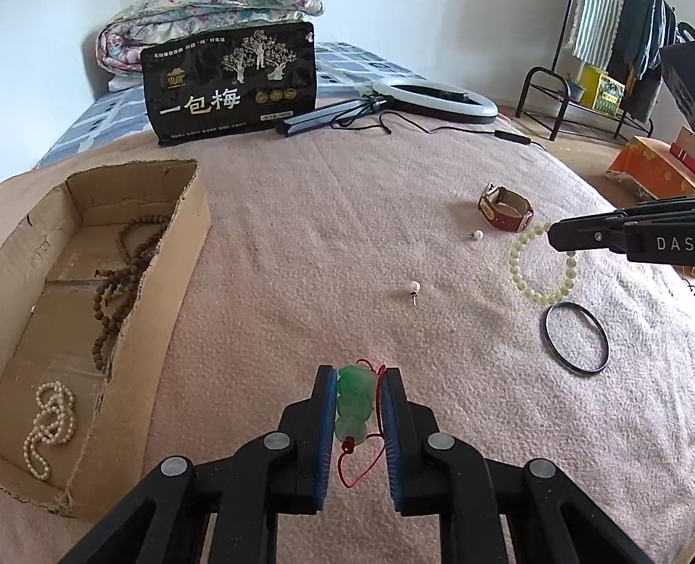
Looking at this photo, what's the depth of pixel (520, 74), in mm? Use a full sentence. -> Relative to the camera, pixel (520, 74) sits at a depth of 1689 mm.
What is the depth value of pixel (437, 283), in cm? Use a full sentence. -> The estimated depth of pixel (437, 283) from the camera is 24.9 cm.
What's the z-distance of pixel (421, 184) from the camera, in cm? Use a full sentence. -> Looking through the camera, pixel (421, 184) is about 34.7 cm away.
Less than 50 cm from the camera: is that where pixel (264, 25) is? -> yep
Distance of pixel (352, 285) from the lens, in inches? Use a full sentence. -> Pixel (352, 285) lies at roughly 9.5 in from the camera.
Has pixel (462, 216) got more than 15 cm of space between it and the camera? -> yep
